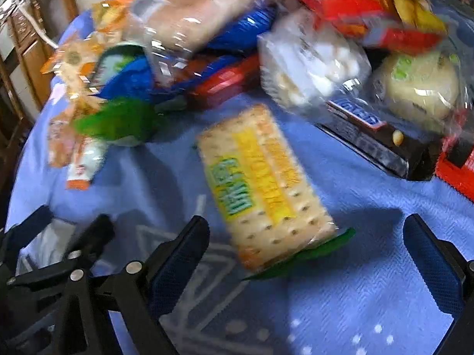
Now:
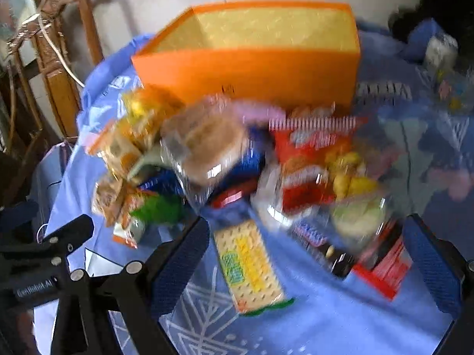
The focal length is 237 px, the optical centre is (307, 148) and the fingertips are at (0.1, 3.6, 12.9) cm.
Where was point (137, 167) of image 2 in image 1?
[96, 69]
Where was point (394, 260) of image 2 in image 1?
out of view
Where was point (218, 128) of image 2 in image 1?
out of view
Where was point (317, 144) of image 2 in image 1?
out of view
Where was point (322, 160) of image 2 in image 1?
out of view
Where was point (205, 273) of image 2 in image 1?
[182, 207]
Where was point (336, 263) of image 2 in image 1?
[412, 153]
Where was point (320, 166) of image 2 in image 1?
out of view
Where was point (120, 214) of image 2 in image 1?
[74, 149]
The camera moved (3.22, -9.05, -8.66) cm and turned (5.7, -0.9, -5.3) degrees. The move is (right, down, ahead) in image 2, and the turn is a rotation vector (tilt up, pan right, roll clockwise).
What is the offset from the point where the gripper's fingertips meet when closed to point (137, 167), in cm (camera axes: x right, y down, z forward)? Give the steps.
In image 1: (96, 69)
Lens distortion: too large to triangulate
Depth ≈ 22.2 cm
Right of the camera ≈ -19.7 cm
Down from the camera ≈ 2.1 cm
Offset = (right, down, depth) − fingertips = (-19.7, 2.1, 22.2) − (0.1, 3.6, 12.9) = (-19.8, -1.5, 9.3) cm
If I closed now, would that point be between the fingertips? no
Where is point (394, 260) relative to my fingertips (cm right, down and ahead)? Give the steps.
In image 1: out of view, so can't triangulate
Depth ≈ 20.6 cm
Right of the camera ≈ 8.7 cm
Down from the camera ≈ 11.1 cm
Offset = (right, down, depth) − fingertips = (8.7, 11.1, 20.6) − (0.1, 3.6, 12.9) = (8.6, 7.5, 7.7) cm
If I closed now, would that point be between the fingertips? no
